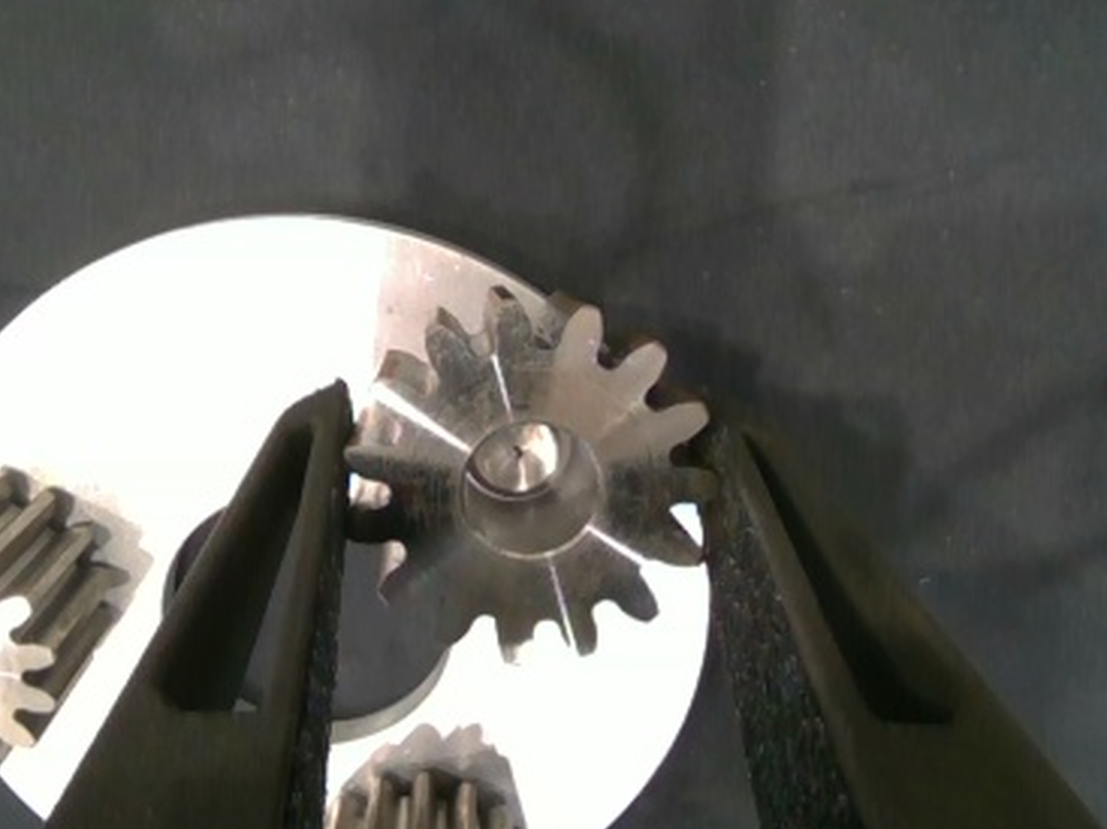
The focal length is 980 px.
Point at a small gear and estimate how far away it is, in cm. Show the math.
Location: (514, 441)
Edge pixels: (352, 445), (673, 503)
Span in the image = √((673 - 352)² + (503 - 445)²) = 326 px
Actual span ≈ 3.8 cm
Distance = focal length × actual span / span in the image = 980 × 3.8 / 326 = 11.4 cm
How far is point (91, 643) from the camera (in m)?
0.158
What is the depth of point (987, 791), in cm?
7.2
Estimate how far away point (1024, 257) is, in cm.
15.3
